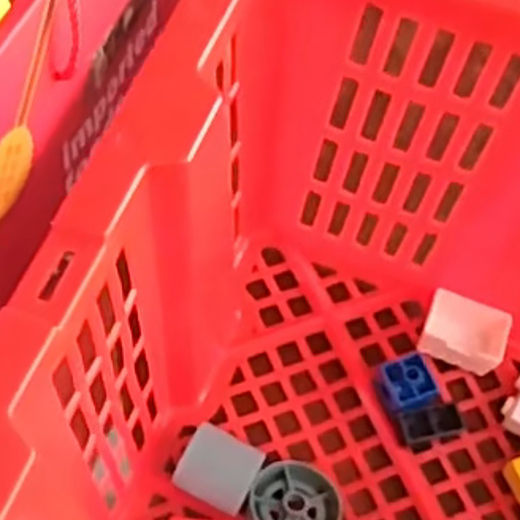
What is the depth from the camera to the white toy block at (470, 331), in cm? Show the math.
Opposite edges: (425, 318), (506, 349)
Physical size parallel to the image plane ≈ 4.0 cm
Size in pixels = √((506 - 425)² + (349 - 318)²) = 87 px
Focal length ≈ 930 px
Depth = focal length · physical size / size in pixels = 930 · 4.0 / 87 = 42.8 cm
